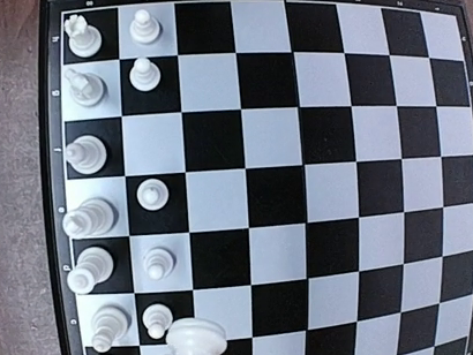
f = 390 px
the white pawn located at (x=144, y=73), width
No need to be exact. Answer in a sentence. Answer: Measured across, the white pawn located at (x=144, y=73) comes to 15 mm.
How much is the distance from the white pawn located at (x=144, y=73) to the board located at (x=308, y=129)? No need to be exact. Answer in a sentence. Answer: Going straight from the white pawn located at (x=144, y=73) to the board located at (x=308, y=129) covers 93 mm.
